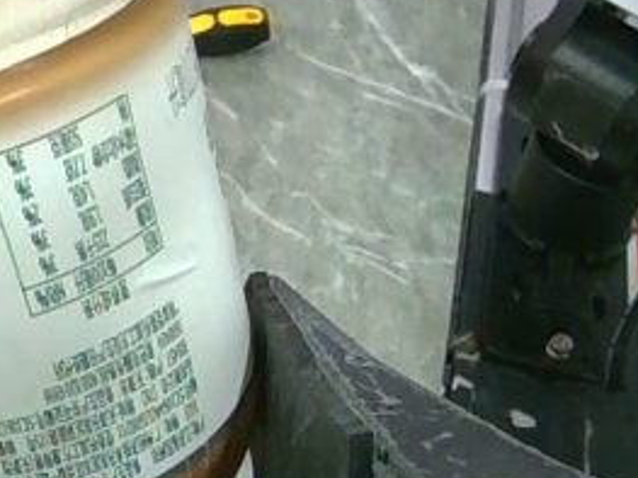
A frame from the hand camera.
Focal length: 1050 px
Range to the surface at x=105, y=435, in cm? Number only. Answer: 10.9
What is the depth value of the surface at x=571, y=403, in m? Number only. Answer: 0.537
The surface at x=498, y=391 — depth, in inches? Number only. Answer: 21.1
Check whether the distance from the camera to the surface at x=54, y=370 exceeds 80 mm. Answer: Yes
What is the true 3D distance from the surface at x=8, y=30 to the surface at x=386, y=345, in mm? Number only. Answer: 466
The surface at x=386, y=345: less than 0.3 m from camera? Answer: No
